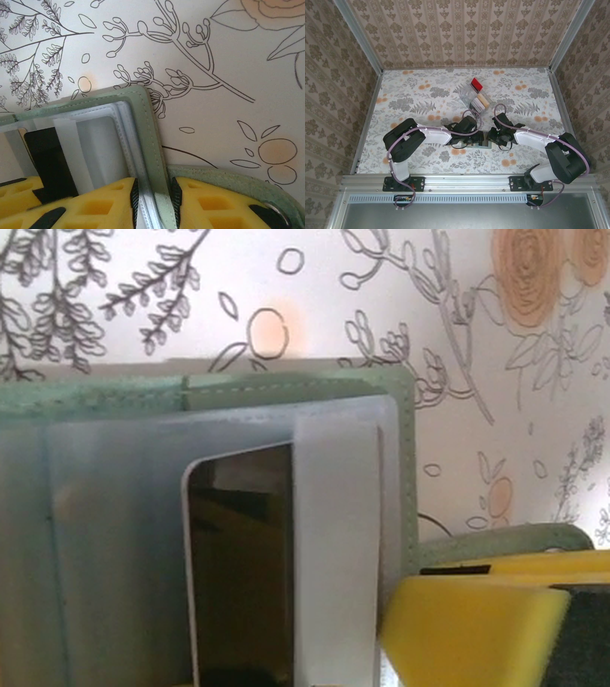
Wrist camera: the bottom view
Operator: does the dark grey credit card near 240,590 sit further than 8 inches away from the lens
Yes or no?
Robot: No.
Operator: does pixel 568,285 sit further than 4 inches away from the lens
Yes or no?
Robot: Yes.
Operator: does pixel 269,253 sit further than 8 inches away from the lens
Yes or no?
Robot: No.
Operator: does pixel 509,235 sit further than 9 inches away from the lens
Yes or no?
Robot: No.
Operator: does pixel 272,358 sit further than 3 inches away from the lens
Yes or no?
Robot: Yes.
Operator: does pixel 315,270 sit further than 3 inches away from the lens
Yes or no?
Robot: Yes.
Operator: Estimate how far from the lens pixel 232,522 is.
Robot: About 3.2 inches.
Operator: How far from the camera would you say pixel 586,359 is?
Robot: About 7.8 inches.
